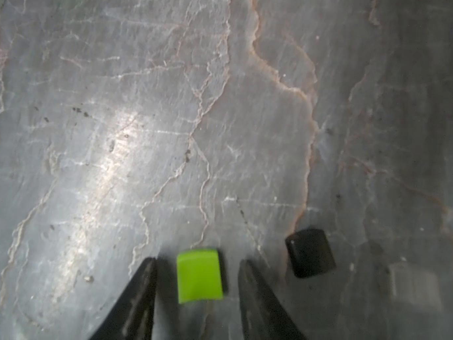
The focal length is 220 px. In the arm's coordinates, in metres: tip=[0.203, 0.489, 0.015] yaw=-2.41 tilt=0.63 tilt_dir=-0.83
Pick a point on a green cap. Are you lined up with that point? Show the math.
Green cap: pixel (198, 275)
Spot straight below the gripper: (201, 269)
Error right in the picture ≈ -0.001 m
Error up in the picture ≈ -0.001 m
Picture right, in the arm's axes = (cos(yaw), sin(yaw)) = (cos(-2.41), sin(-2.41)) = (-0.744, -0.668)
Picture up, in the arm's axes = (-sin(yaw), cos(yaw)) = (0.668, -0.744)
Move = error right × picture right + error up × picture up = -0.001 × (-0.744, -0.668) + (-0.001) × (0.668, -0.744) = (0.000, 0.001) m
Goal = tip + move = (0.203, 0.489) + (0.000, 0.001) = (0.203, 0.490) m
Length of the move = √(0.000² + 0.001²) = 0.001 m
Lined up (within 0.02 m)? 0.001 < 0.02, so yes
